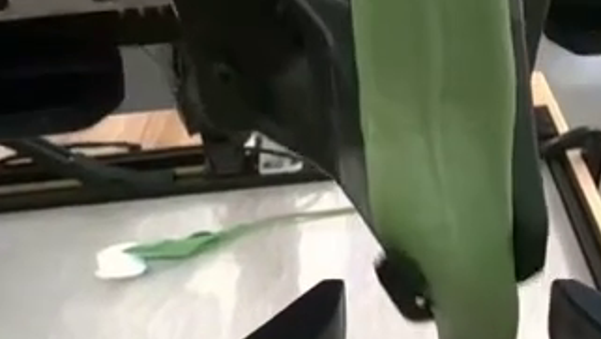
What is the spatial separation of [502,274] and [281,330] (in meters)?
0.031

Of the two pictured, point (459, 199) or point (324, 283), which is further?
point (324, 283)

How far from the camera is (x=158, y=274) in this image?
64.7 cm

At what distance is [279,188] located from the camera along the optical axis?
0.709 meters

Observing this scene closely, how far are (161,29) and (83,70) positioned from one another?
23 mm

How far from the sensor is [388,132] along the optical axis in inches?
3.21

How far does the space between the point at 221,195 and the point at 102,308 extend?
0.176 metres

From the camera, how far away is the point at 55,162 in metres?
0.709

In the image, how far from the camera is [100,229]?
0.716 metres

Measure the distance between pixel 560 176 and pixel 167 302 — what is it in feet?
1.412

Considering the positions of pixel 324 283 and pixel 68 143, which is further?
pixel 68 143

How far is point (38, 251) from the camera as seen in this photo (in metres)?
0.710

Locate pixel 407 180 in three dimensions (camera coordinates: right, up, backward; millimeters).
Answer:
(15, -2, -82)

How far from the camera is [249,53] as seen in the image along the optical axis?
0.127m

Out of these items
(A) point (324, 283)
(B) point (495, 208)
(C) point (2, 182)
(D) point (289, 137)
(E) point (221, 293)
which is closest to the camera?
(B) point (495, 208)

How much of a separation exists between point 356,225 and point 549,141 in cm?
24.3

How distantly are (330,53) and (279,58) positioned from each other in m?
0.026

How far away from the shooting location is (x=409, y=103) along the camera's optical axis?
0.079m

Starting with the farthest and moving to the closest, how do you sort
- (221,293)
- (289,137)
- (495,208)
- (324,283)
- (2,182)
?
1. (2,182)
2. (221,293)
3. (289,137)
4. (324,283)
5. (495,208)

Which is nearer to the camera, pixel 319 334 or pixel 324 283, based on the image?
pixel 319 334

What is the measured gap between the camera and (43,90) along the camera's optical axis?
0.153 m

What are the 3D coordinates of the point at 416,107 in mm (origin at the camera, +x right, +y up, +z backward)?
(15, 8, -79)

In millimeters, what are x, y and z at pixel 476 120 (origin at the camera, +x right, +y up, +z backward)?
(23, 6, -77)
